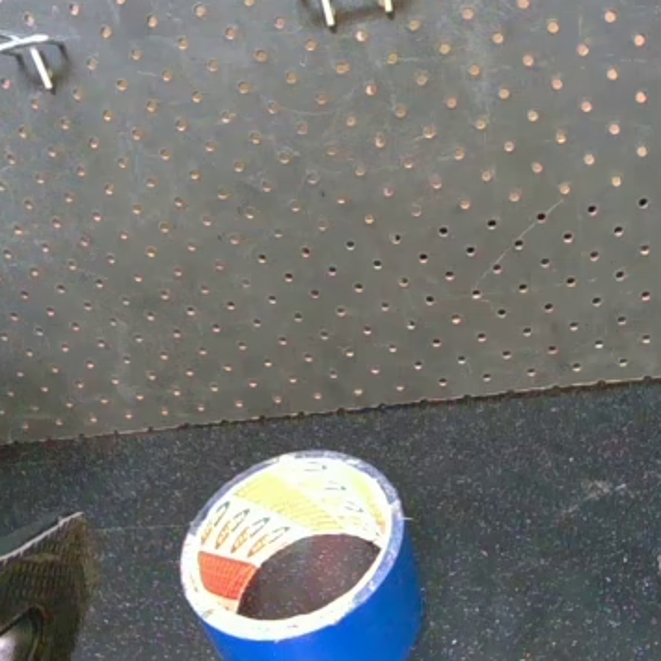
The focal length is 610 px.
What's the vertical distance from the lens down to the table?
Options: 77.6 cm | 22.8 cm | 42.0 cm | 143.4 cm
22.8 cm
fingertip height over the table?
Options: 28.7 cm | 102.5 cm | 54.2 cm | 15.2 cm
15.2 cm
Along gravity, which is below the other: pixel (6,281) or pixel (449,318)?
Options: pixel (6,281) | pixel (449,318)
pixel (449,318)
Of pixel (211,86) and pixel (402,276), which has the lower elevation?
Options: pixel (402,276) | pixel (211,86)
pixel (402,276)
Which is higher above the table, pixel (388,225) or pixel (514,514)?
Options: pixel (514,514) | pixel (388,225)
pixel (388,225)
